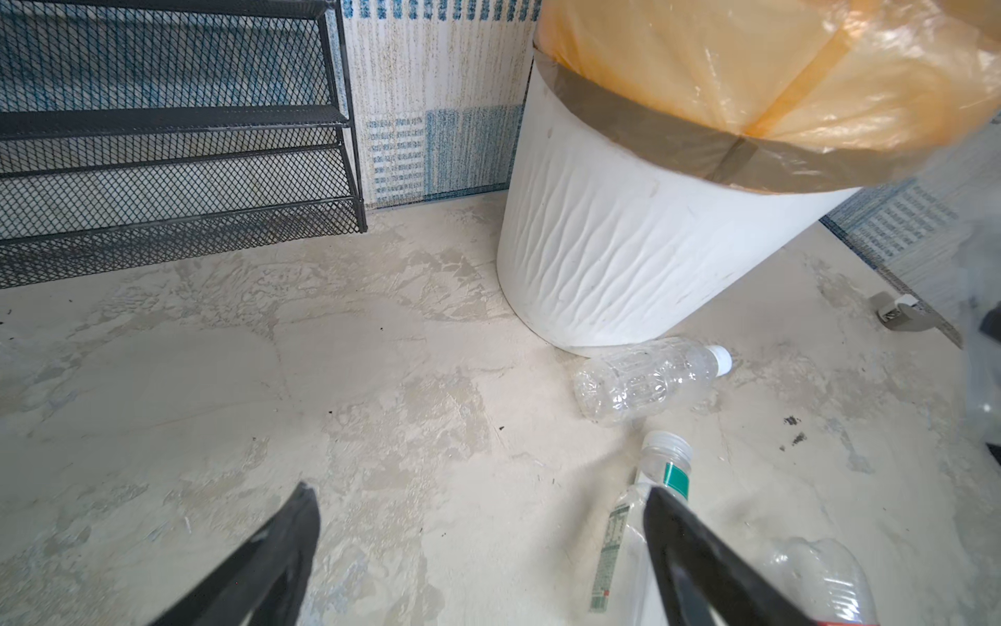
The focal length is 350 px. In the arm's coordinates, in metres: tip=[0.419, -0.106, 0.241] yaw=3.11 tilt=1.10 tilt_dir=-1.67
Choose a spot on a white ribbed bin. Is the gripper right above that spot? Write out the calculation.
White ribbed bin: at (627, 240)
Going straight down, the gripper lands at: (436, 551)
Error right in the picture ≈ 0.112 m
Error up in the picture ≈ 0.160 m
Picture right, in the arm's axes = (cos(yaw), sin(yaw)) = (cos(3.11), sin(3.11)) = (-1.000, 0.032)
Picture up, in the arm's axes = (-sin(yaw), cos(yaw)) = (-0.032, -1.000)
Move = error right · picture right + error up · picture up = 0.112 · (-1.000, 0.032) + 0.160 · (-0.032, -1.000) = (-0.117, -0.156) m
Goal = tip + move = (0.419, -0.106) + (-0.117, -0.156) = (0.302, -0.262) m
Distance to move = √((-0.117)² + (-0.156)²) = 0.195 m
Lined up (within 0.02 m)? 0.195 ≥ 0.02, so no
